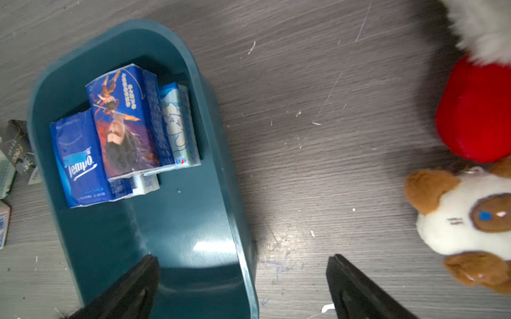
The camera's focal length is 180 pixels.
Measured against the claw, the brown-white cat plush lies right.
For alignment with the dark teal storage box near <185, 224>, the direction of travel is left.
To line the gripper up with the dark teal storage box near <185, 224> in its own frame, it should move 2.8 inches left and 2.5 inches down.
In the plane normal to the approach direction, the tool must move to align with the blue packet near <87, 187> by 5.4 inches left and 0.0 inches up.
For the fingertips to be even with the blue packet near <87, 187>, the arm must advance 2.5 inches.
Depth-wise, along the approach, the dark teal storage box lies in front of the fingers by 3.5 inches.
